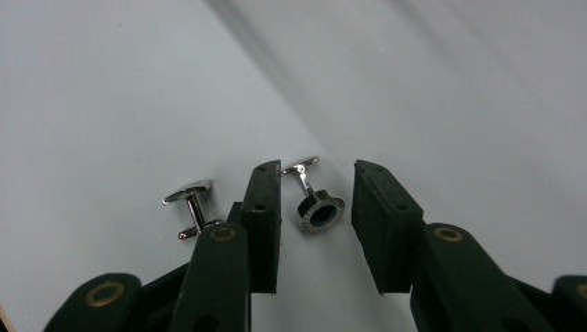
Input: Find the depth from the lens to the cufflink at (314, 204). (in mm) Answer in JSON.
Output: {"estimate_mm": 107}
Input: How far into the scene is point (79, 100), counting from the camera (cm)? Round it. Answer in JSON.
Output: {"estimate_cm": 13}
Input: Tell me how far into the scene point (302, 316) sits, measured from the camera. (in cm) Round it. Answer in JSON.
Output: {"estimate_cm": 11}
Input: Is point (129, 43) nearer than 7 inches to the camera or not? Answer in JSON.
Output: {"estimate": true}
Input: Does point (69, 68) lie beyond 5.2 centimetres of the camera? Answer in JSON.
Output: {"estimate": true}
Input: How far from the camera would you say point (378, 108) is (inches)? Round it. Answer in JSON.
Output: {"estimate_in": 5}
